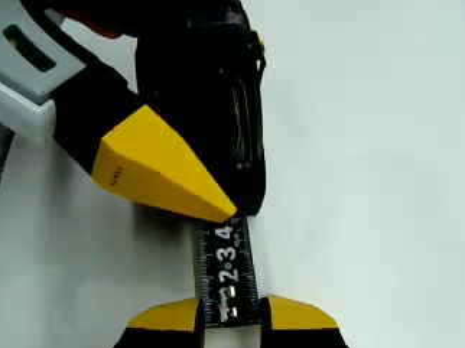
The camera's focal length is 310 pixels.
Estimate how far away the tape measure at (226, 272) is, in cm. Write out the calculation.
Real size ≈ 2.3 cm
Endpoints: (196, 276), (254, 269)
Apparent size = √((254 - 196)² + (276 - 269)²) = 58 px
Depth = focal length · real size / apparent size = 310 · 2.3 / 58 = 12.3 cm
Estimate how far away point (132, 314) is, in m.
0.122
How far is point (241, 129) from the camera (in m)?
0.123
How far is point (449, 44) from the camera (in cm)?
21.1
